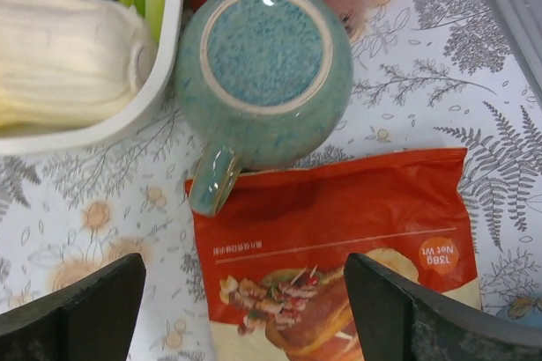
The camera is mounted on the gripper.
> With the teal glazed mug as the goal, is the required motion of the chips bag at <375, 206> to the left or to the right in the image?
left
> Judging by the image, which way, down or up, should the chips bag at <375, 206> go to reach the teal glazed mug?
up
